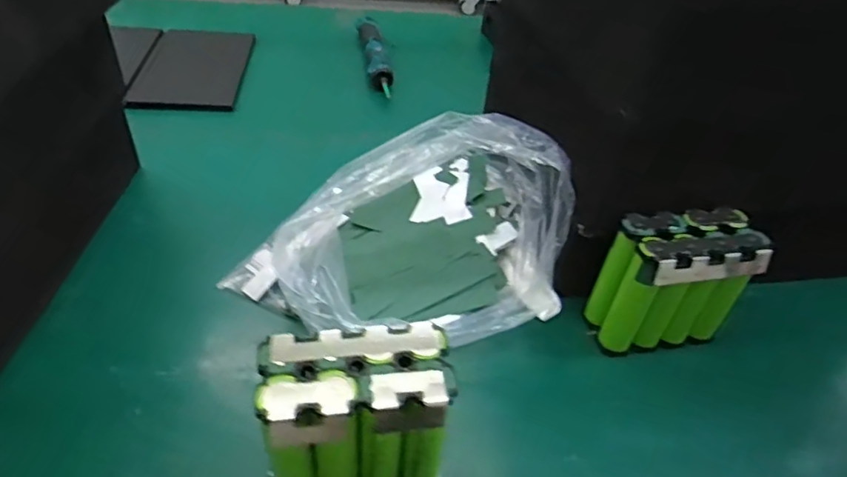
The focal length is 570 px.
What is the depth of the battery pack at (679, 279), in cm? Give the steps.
Edges: (599, 271), (766, 270)
Physical span ≈ 17.4 cm
Span in the image = √((766 - 599)² + (271 - 270)²) = 167 px
Distance = focal length · physical span / span in the image = 570 · 17.4 / 167 = 59.4 cm
